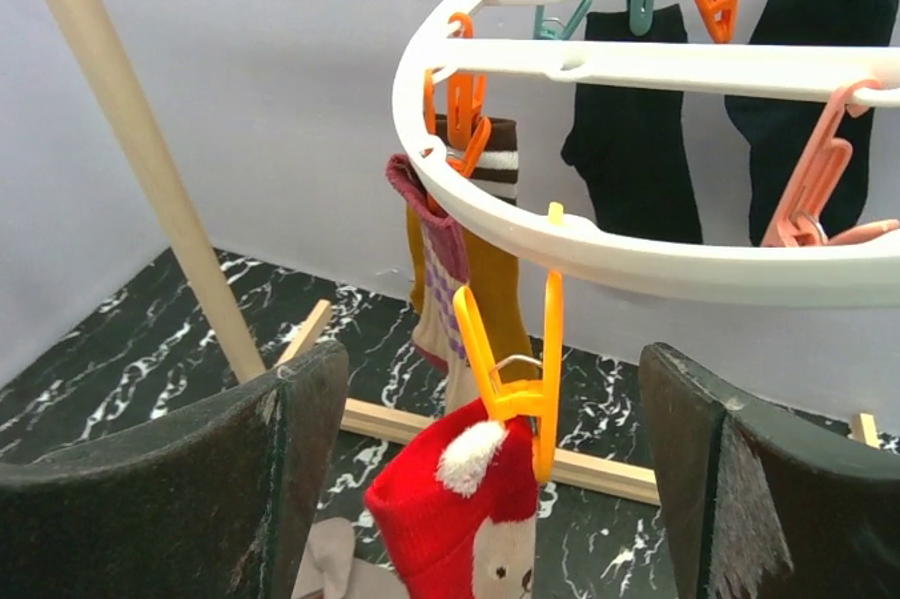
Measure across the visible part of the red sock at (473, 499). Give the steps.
Actual size: about 4.7 cm
Endpoints: (365, 499), (537, 499)
Apparent size = 537 - 365 = 172 px
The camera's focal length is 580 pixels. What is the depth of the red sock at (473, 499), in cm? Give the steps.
Depth = focal length * actual size / apparent size = 580 * 4.7 / 172 = 15.8 cm
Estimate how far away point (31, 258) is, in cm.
60.3
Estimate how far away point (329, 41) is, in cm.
51.8
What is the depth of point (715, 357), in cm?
61.0
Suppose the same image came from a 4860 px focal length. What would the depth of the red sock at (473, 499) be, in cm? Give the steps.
Depth = focal length * actual size / apparent size = 4860 * 4.7 / 172 = 132.8 cm
